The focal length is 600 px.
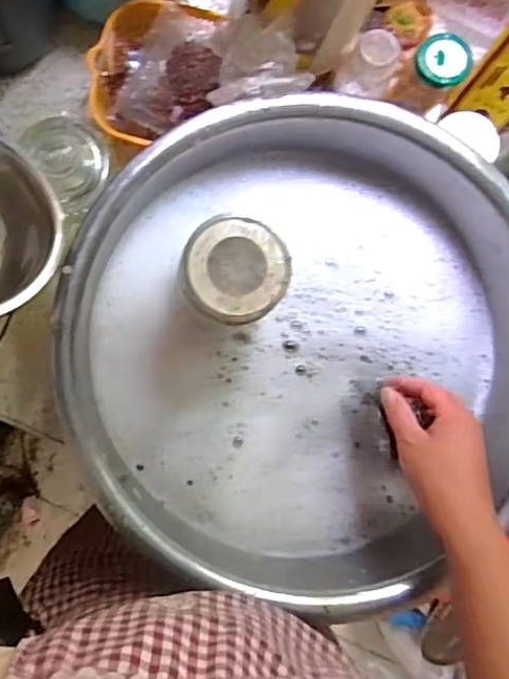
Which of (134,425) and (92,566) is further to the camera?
(92,566)

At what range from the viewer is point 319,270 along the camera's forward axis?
1.876ft

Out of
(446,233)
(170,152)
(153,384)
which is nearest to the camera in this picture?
(170,152)

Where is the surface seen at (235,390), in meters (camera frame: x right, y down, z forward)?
(-0.021, 0.044, 0.557)

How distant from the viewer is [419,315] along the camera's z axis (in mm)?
590

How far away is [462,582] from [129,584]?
0.905ft

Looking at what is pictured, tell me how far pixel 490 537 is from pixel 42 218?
1.308 feet

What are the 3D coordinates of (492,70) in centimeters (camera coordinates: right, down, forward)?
(21.9, -25.7, 60.4)

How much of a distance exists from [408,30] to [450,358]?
32.5 cm

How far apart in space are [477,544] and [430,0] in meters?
0.488

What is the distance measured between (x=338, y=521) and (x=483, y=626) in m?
0.166

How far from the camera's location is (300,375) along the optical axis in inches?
22.36

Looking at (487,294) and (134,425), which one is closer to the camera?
(134,425)

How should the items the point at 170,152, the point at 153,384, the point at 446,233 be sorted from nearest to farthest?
the point at 170,152 < the point at 153,384 < the point at 446,233

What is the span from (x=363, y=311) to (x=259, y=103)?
210 mm

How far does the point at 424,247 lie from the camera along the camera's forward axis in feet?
1.919

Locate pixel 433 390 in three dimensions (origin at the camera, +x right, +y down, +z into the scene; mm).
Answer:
(137, 38, 517)

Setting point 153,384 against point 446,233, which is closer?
point 153,384

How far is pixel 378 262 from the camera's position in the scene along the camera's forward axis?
581 mm

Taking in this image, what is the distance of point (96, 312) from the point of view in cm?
51.8

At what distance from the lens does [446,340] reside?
598mm

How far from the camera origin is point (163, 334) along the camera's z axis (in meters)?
0.538

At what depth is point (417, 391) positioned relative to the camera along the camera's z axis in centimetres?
52.4
